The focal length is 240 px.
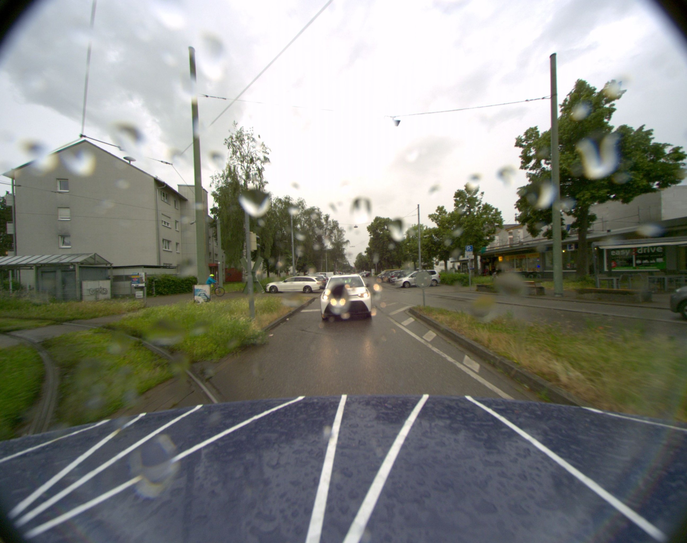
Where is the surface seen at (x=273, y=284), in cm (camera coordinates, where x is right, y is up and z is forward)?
(-616, -90, 2084)

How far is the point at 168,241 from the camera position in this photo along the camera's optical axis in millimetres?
27116

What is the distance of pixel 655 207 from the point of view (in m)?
15.9

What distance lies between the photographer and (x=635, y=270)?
57.7 feet

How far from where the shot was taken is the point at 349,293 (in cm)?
799

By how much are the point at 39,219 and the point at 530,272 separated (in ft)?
164

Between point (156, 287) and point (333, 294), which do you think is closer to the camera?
point (333, 294)

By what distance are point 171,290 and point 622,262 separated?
37.0 meters

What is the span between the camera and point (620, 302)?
9.38 meters

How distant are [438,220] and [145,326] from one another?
35787 mm

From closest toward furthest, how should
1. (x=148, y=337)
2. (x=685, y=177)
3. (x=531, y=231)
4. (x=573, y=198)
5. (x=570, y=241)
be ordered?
(x=148, y=337) < (x=685, y=177) < (x=573, y=198) < (x=531, y=231) < (x=570, y=241)

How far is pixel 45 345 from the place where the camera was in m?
6.27

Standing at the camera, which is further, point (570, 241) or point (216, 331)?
point (570, 241)

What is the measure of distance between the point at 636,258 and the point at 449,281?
602 inches

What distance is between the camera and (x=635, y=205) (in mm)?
17033

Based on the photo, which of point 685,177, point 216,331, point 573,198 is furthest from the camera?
point 573,198

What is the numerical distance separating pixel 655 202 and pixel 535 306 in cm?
1492

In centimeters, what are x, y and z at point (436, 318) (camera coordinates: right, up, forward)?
(287, -138, 750)

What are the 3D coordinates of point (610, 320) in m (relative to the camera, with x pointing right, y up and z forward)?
(8.28, -1.44, 7.53)

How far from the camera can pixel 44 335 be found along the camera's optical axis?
303 inches

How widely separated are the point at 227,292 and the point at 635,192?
27.8 metres

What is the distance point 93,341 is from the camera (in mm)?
6366
